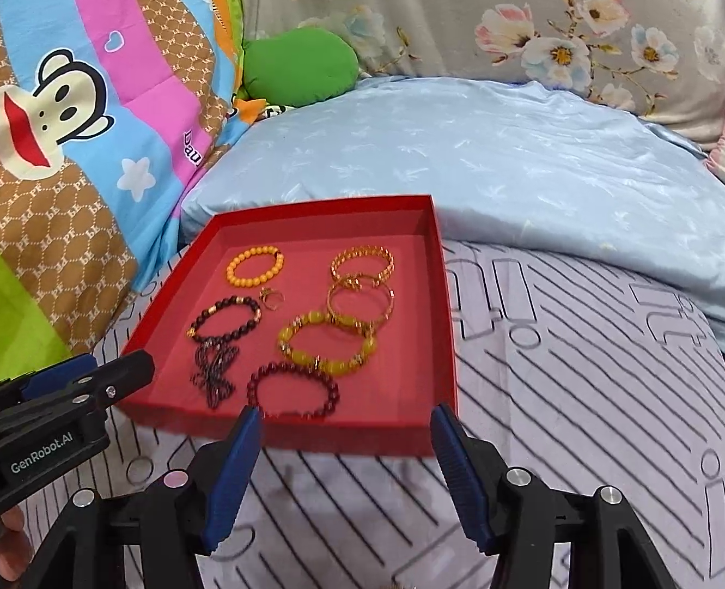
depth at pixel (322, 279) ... 31.8 cm
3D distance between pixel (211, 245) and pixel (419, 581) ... 36.1 cm
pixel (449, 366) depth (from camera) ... 18.6 cm
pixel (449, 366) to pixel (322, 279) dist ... 16.8 cm
